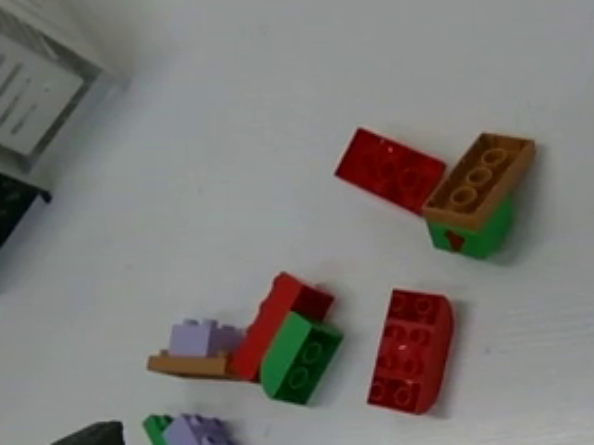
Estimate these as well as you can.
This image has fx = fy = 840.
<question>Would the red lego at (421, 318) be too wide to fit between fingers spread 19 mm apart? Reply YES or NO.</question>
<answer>YES</answer>
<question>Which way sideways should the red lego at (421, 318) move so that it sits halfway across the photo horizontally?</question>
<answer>left</answer>
